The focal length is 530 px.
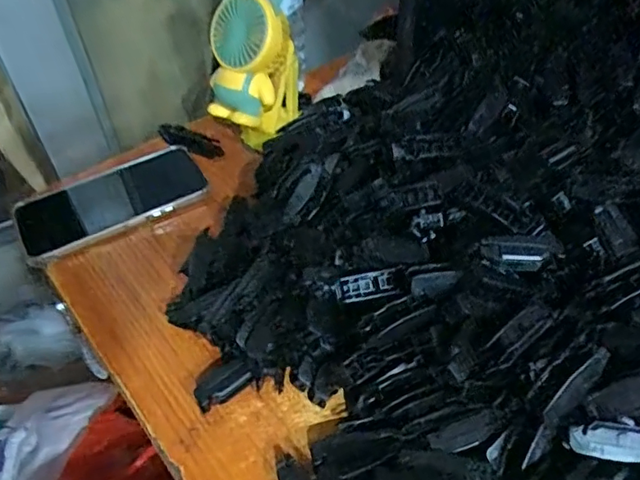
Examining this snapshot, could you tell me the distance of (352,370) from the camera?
0.34 meters

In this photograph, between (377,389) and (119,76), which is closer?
(377,389)

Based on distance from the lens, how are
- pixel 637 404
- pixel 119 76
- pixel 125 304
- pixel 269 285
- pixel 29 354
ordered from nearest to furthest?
pixel 637 404 < pixel 269 285 < pixel 125 304 < pixel 119 76 < pixel 29 354

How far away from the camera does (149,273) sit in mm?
440

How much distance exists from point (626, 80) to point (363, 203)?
0.934 ft

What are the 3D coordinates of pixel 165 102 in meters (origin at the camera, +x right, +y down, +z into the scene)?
(-0.236, -0.210, 0.807)

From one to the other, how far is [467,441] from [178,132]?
1.311 feet

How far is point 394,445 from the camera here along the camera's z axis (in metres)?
0.31

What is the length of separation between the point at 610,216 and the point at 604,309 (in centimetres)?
6.7

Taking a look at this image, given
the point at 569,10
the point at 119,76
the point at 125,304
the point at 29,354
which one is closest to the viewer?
the point at 125,304

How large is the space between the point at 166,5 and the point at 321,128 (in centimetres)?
34.1

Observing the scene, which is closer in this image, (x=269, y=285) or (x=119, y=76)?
(x=269, y=285)

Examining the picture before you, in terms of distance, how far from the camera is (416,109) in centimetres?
44.5

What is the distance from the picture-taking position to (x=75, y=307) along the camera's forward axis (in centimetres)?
41.7

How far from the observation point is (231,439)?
0.34 m

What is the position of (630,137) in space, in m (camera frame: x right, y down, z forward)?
(0.246, -0.081, 0.427)

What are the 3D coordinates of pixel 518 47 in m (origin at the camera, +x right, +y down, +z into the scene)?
(0.183, -0.178, 0.494)

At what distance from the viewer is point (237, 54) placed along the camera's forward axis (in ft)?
1.52

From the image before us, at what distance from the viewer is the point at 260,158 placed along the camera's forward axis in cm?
53.5

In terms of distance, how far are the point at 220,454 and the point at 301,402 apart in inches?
2.39

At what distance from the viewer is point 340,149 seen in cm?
44.5
